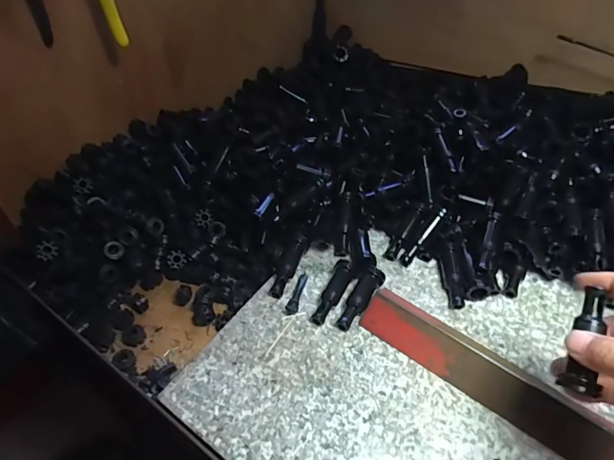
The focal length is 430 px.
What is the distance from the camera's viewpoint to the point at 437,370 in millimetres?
362

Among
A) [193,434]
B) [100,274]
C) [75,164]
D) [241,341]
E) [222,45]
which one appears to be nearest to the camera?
[193,434]

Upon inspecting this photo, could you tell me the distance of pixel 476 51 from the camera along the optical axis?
627 mm

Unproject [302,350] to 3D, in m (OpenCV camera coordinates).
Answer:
(-0.004, 0.106, 0.373)

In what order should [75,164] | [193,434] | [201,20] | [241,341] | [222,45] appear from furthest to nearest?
1. [222,45]
2. [201,20]
3. [75,164]
4. [241,341]
5. [193,434]

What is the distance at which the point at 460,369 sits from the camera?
35.6cm

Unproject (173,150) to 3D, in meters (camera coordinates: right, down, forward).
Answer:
(-0.150, -0.089, 0.477)

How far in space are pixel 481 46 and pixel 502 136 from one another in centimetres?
22.7

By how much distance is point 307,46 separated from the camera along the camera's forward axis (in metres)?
0.755

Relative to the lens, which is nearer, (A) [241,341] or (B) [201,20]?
(A) [241,341]

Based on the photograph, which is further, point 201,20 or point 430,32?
point 430,32

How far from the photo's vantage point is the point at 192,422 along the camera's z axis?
330mm

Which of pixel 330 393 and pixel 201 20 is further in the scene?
pixel 201 20

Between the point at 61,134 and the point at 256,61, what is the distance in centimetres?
34.7

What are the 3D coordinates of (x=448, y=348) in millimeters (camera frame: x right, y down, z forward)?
(120, 100, 360)

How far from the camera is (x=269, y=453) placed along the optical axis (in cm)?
31.8

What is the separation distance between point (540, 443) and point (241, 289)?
290mm

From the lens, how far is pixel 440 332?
36.3 cm

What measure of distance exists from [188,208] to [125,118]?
0.147m

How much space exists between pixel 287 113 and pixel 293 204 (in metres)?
0.198

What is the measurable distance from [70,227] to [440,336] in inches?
14.82

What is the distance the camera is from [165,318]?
41.9cm

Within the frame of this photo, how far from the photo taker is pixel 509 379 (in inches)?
13.62
